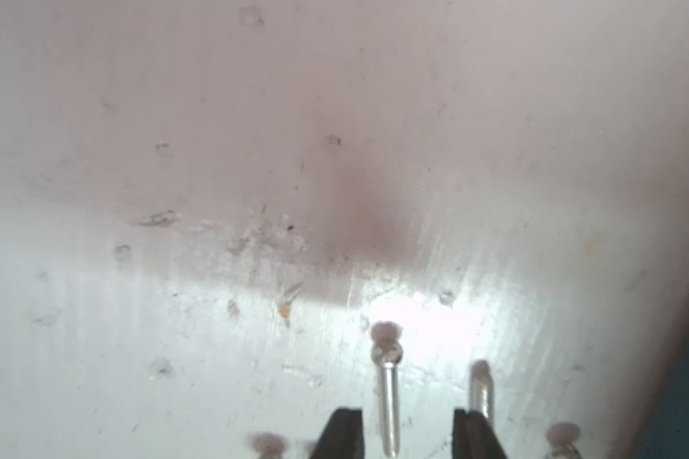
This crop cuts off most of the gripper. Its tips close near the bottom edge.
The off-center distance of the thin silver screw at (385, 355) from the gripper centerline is 0.5 cm left.
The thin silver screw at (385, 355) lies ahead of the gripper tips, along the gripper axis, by 2.7 cm.
